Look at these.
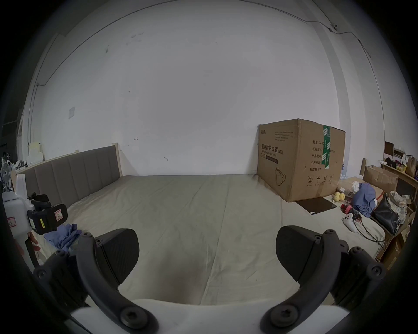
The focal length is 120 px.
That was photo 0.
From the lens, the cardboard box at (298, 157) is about 57.3 centimeters away.
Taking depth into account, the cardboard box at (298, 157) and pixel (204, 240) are 63.5 centimeters apart.
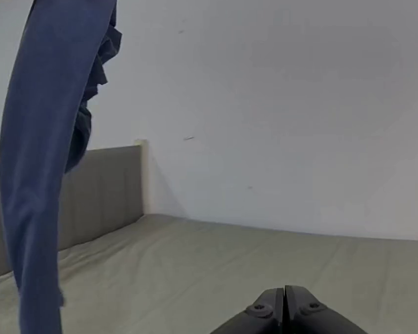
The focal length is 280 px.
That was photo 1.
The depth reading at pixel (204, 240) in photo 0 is 41.5 centimeters.
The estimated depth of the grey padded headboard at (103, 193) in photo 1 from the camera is 121.6 centimeters.
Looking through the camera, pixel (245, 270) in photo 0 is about 27.6 centimeters away.
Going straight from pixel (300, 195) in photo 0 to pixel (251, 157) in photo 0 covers 64.4 centimeters.
